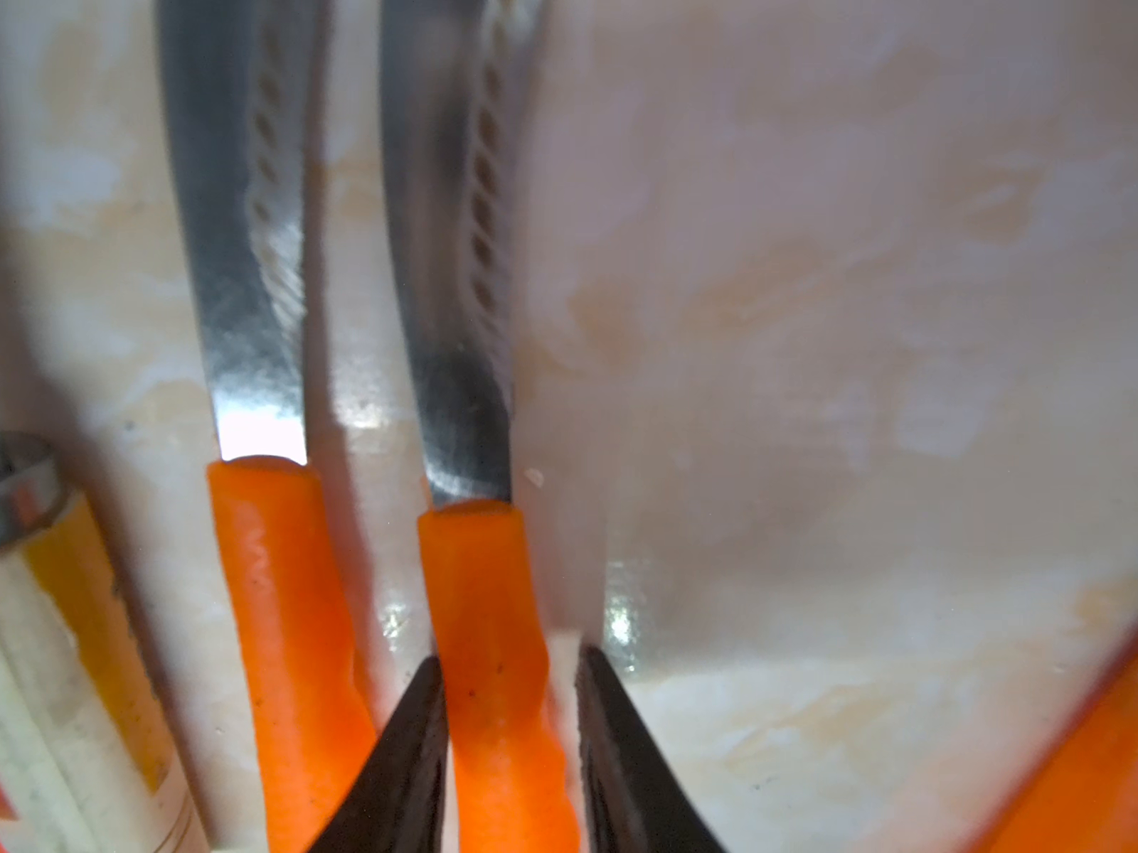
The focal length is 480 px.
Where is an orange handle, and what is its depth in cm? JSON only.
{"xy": [518, 815], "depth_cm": 8.7}
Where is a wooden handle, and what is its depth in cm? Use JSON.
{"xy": [20, 617], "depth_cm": 6.9}
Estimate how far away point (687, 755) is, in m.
0.11
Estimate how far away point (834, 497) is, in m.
0.07
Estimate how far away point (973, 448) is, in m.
0.07
